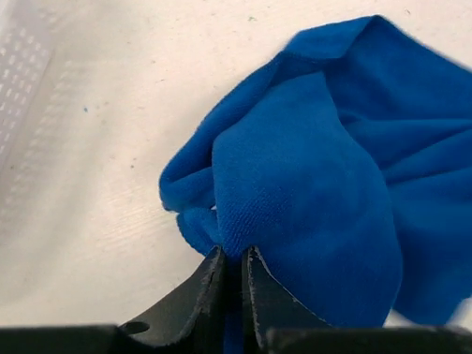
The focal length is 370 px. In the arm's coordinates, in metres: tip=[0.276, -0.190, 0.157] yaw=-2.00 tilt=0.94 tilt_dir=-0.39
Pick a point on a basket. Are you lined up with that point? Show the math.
Basket: at (0, 37)
Going straight down, the gripper lands at: (253, 236)
Error right in the picture ≈ -0.138 m
Error up in the picture ≈ 0.113 m
Picture right, in the arm's axes = (cos(yaw), sin(yaw)) = (cos(-2.00), sin(-2.00)) = (-0.416, -0.909)
Picture up, in the arm's axes = (-sin(yaw), cos(yaw)) = (0.909, -0.416)
Move = error right * picture right + error up * picture up = -0.138 * (-0.416, -0.909) + 0.113 * (0.909, -0.416) = (0.160, 0.078) m
New position = tip + move = (0.276, -0.190) + (0.160, 0.078) = (0.436, -0.112) m
Distance to move = sqrt(0.160^2 + 0.078^2) = 0.178 m
Lined up (within 0.02 m)? 0.178 >= 0.02, so no
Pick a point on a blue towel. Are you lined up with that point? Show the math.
Blue towel: at (383, 173)
Going straight down, the gripper lands at: (253, 236)
Error right in the picture ≈ 0.096 m
Error up in the picture ≈ 0.046 m
Picture right, in the arm's axes = (cos(yaw), sin(yaw)) = (cos(-2.00), sin(-2.00)) = (-0.416, -0.909)
Picture up, in the arm's axes = (-sin(yaw), cos(yaw)) = (0.909, -0.416)
Move = error right * picture right + error up * picture up = 0.096 * (-0.416, -0.909) + 0.046 * (0.909, -0.416) = (0.002, -0.106) m
New position = tip + move = (0.276, -0.190) + (0.002, -0.106) = (0.278, -0.296) m
Distance to move = sqrt(0.002^2 + (-0.106)^2) = 0.106 m
Lined up (within 0.02 m)? 0.106 >= 0.02, so no
